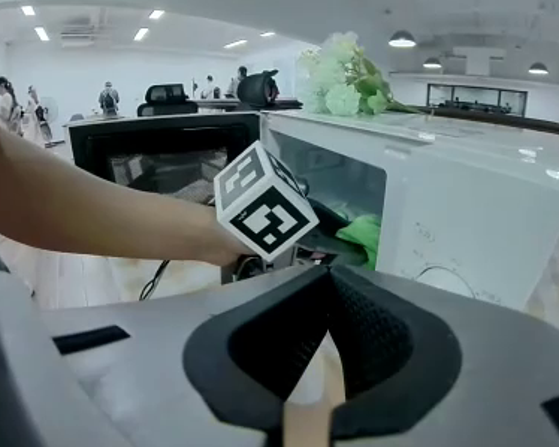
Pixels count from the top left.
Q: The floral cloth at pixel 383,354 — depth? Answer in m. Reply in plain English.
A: I don't see the floral cloth anywhere in the frame.
Q: What depth would a depth sensor at the camera report for pixel 331,20? Answer in m. Reply in plain English.
A: I'd say 3.32 m.
Q: does pixel 520,66 sit further than 2 m away from the lens
(yes/no)
A: Yes
Q: How far is pixel 304,32 located from the microwave at pixel 462,192? Answer in m. Reply in plain English.
A: roughly 4.91 m
